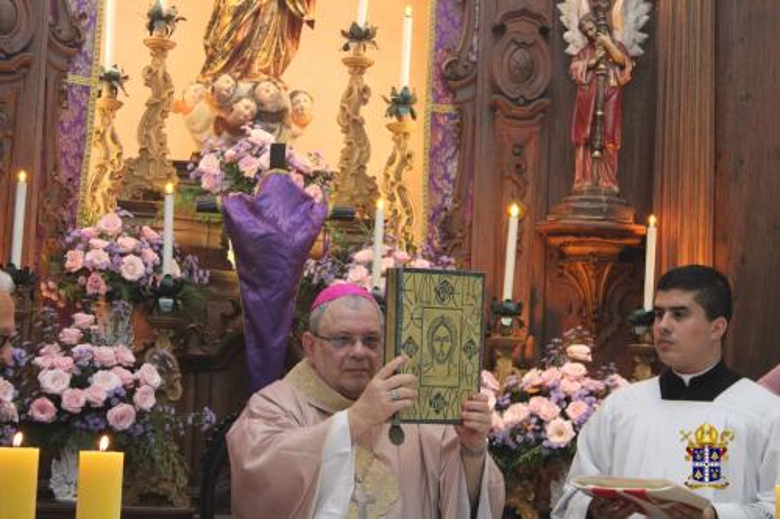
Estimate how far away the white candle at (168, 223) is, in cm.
554.3
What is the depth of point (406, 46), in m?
6.805
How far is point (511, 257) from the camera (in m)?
5.781
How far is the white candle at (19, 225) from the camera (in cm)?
562.9
